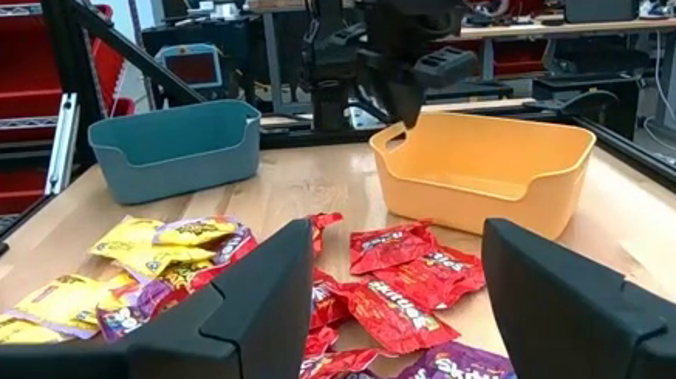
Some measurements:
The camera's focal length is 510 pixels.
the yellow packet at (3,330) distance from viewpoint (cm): 35.5
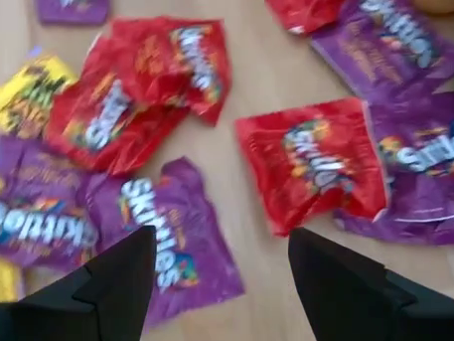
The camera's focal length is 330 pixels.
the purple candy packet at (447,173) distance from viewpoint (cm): 16.4
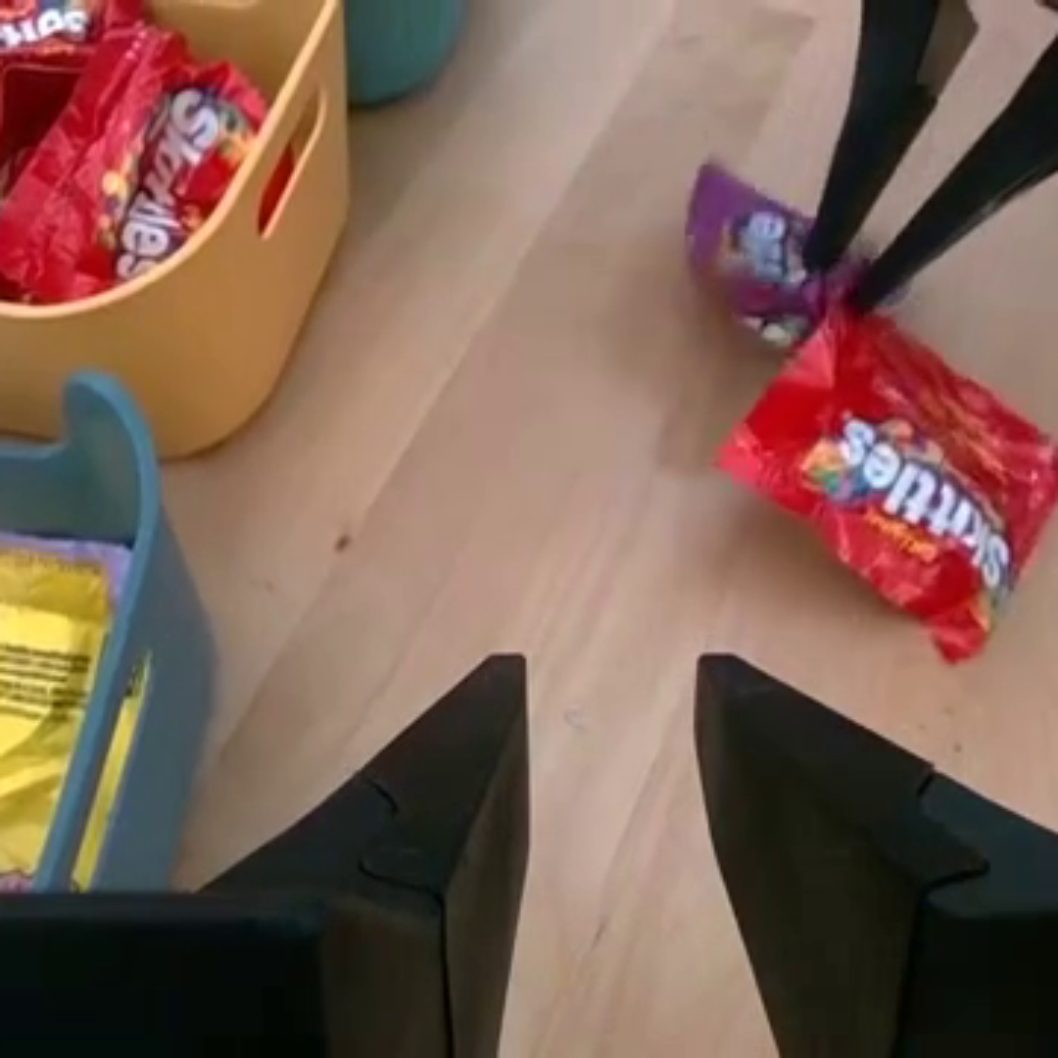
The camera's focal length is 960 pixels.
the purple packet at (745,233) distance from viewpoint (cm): 25.3
